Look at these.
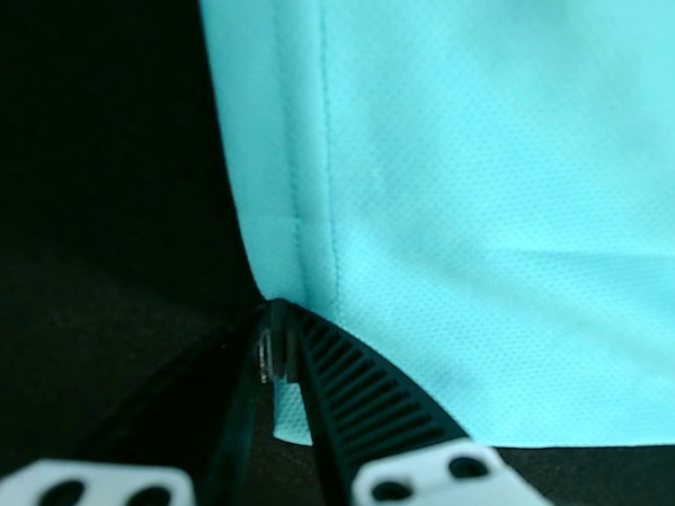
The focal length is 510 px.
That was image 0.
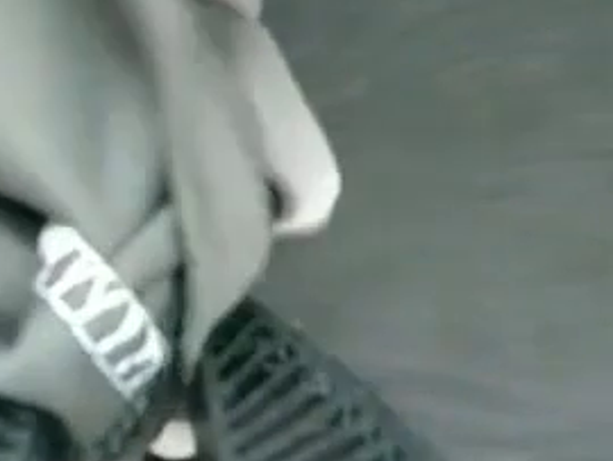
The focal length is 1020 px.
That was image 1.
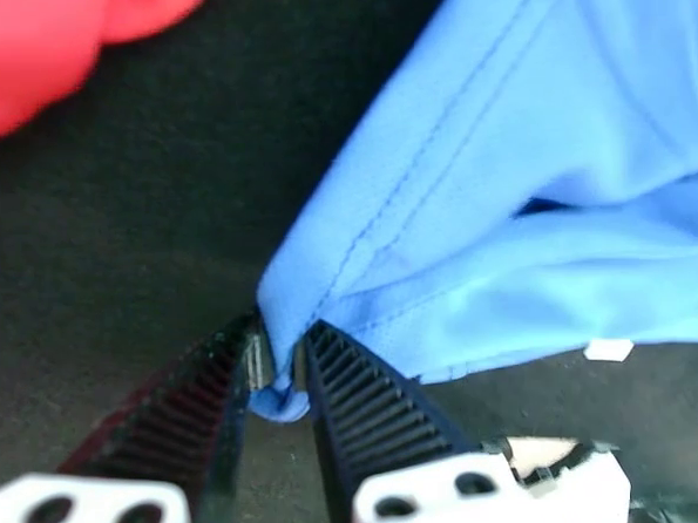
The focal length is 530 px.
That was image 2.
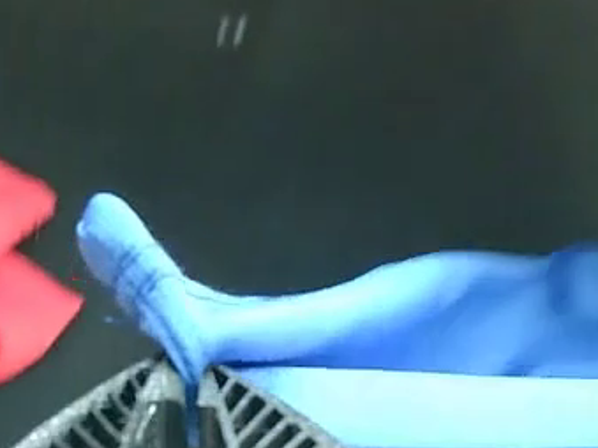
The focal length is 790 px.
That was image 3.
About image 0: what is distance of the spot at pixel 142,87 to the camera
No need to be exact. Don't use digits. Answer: Twelve centimetres.
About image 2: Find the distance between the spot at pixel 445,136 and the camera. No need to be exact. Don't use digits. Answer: Thirteen centimetres.
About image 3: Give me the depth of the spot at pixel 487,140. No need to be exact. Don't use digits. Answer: Forty-seven centimetres.
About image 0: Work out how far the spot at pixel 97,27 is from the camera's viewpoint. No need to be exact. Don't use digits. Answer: Twelve centimetres.
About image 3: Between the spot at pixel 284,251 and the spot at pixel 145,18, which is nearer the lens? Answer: The spot at pixel 284,251.
